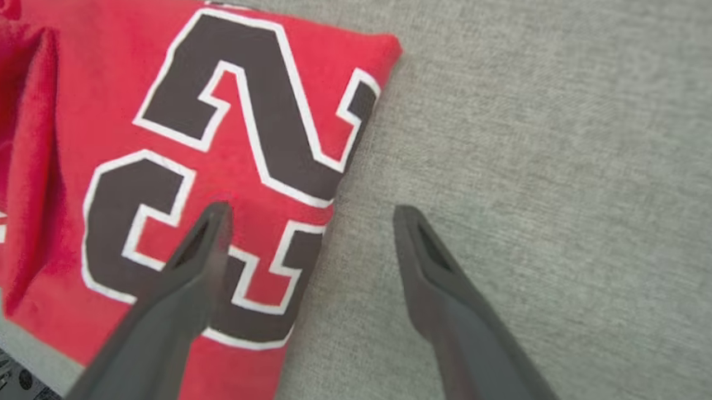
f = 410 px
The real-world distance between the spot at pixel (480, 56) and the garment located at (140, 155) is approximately 10.6 cm.
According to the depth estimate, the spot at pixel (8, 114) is 13.1 cm from the camera.
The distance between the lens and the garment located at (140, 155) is 11.0 cm.
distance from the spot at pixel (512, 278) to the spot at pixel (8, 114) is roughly 18.2 cm
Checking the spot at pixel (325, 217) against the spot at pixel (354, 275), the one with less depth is the spot at pixel (325, 217).
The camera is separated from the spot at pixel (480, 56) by 12.8 cm.
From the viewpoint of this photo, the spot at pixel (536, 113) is 12.5 cm away.
